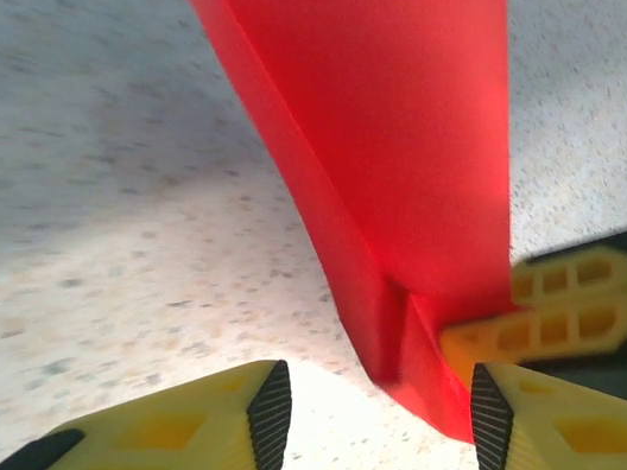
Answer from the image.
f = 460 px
Question: how far left right up down to get on the red paper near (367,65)
Report lengths in cm. Round it.
Answer: left by 0cm; up by 6cm

Question: I'd like the distance from the camera to the red paper. Report lengths in cm. Round it.
Answer: 10cm

